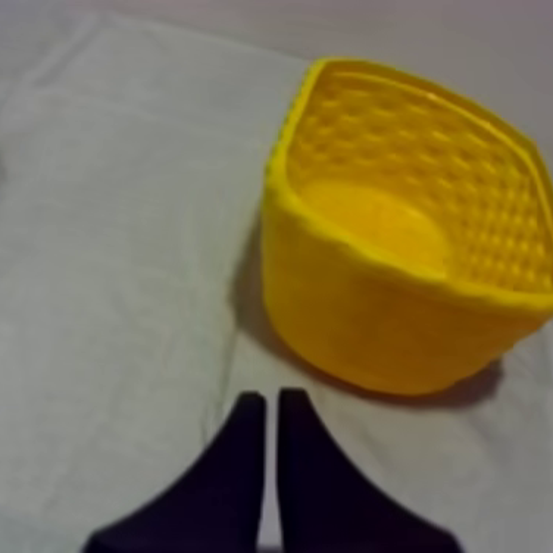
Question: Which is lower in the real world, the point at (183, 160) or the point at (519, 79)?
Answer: The point at (183, 160)

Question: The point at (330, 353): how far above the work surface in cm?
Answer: 3.1 cm

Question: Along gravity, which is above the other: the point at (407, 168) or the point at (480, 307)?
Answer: The point at (480, 307)

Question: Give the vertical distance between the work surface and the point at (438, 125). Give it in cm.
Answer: 7.8 cm

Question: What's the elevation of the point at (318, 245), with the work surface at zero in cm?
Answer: 10.2 cm

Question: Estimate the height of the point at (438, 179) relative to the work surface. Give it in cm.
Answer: 3.7 cm

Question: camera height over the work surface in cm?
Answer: 26.2 cm

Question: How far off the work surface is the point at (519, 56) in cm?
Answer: 9.1 cm

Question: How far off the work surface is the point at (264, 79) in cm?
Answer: 0.0 cm

